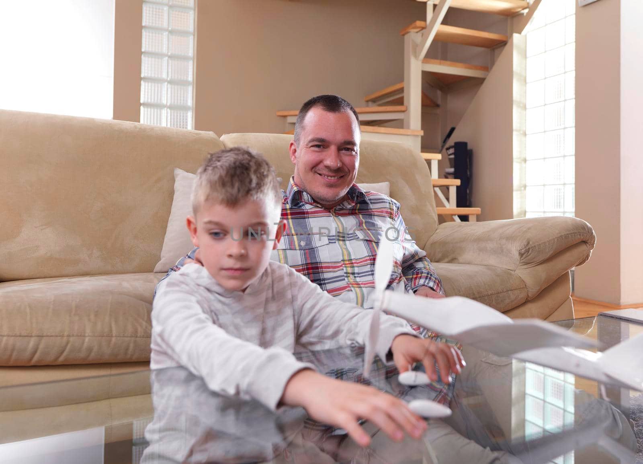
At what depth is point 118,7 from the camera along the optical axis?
3.67 meters

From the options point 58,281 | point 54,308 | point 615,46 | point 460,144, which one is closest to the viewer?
point 54,308

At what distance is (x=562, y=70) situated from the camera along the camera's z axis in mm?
3998

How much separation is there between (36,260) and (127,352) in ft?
1.83

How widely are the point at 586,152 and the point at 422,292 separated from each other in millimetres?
2662

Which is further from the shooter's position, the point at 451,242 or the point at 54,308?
the point at 451,242

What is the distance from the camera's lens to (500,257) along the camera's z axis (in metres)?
1.76

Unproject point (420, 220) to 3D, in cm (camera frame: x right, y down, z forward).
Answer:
(39, -4, 204)

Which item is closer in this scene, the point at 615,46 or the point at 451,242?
the point at 451,242

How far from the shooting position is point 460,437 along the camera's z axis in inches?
20.9

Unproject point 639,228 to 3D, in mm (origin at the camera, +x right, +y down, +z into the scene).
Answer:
(1943, -23, 3152)

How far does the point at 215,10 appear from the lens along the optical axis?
4.40m

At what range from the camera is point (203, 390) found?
52 cm

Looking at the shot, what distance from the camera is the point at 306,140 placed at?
4.20 feet

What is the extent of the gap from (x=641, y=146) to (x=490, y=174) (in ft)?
5.12

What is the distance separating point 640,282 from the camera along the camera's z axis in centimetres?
317

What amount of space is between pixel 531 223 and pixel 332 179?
2.88 ft

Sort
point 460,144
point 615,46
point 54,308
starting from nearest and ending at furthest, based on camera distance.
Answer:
point 54,308, point 615,46, point 460,144

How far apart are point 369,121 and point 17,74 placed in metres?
2.90

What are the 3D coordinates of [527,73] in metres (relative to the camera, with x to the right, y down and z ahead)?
(1.73, -1.33, 4.34)

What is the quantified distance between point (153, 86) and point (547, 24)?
3.14 meters

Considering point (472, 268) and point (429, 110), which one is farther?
point (429, 110)

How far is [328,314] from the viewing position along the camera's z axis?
0.73 m
